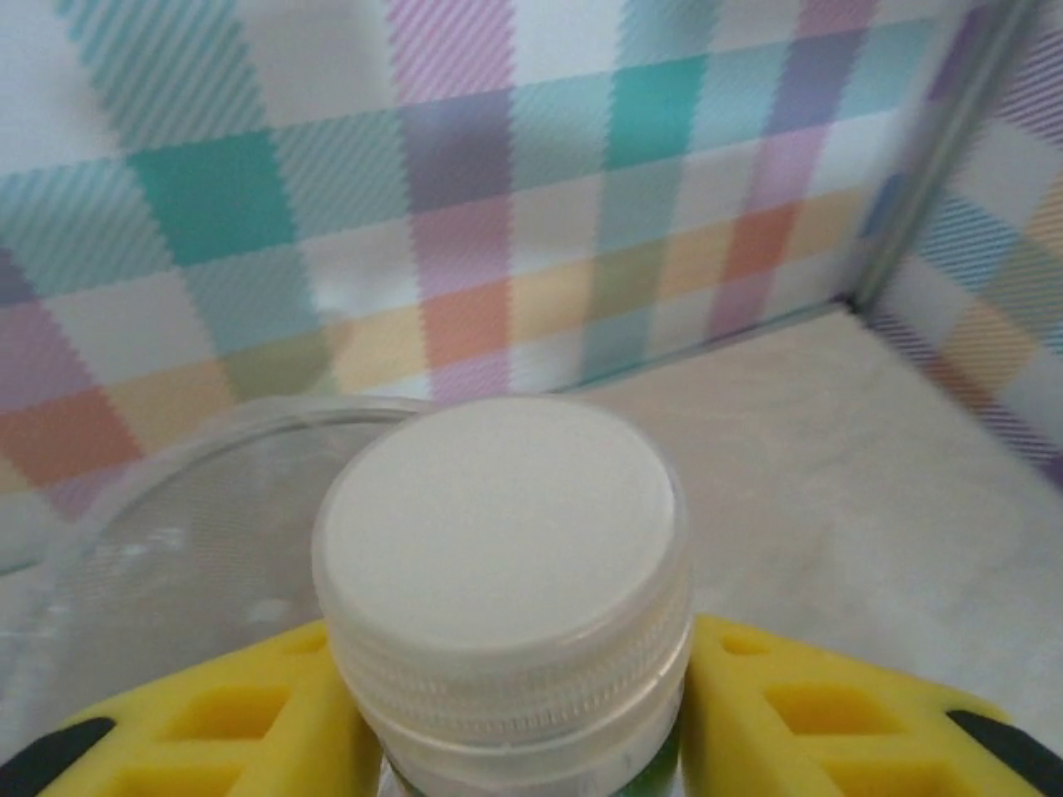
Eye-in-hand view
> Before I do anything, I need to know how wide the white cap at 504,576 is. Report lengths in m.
about 0.036 meters
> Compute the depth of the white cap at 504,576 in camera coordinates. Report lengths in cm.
about 6.1 centimeters
